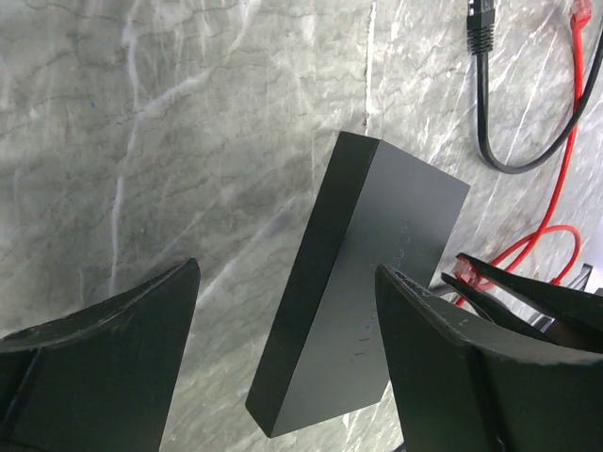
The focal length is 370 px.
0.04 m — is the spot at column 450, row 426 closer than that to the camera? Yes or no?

no

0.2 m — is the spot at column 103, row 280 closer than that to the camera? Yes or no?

yes

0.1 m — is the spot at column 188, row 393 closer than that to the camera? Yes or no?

no

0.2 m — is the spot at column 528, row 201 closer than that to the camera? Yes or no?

no

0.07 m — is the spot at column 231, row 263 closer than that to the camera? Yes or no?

no

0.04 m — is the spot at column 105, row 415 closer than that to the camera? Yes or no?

no

